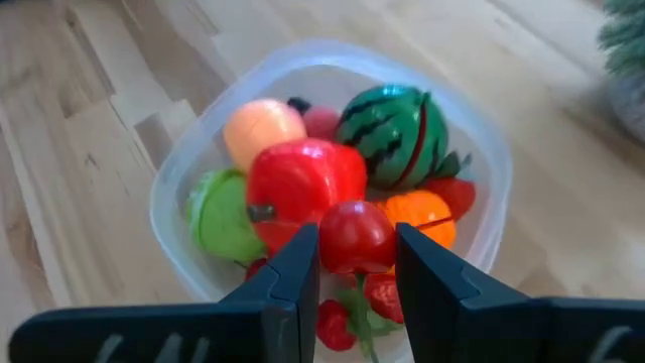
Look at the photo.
From this vantage point, how far off is the spot at [23, 328]? Round it.
Answer: ~4 centimetres
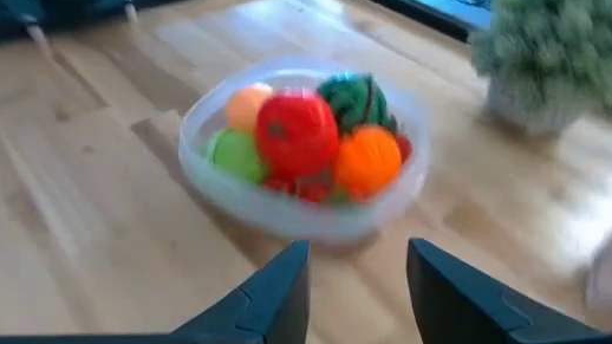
From this vantage point, how far off is the spot at [49, 98]? Round it.
Answer: ~38 centimetres
